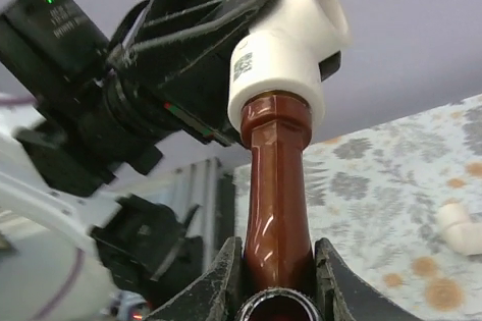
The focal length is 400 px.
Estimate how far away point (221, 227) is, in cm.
60.4
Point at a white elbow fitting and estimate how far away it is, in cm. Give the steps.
Location: (470, 237)
Edges: (453, 249), (472, 222)
Size in the image = √((472 - 453)² + (249 - 222)²) = 33 px
Actual size ≈ 3.5 cm
Distance from the camera = focal length × actual size / size in the image = 400 × 3.5 / 33 = 42.4 cm
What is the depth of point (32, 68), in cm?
25.5
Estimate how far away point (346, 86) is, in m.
0.695
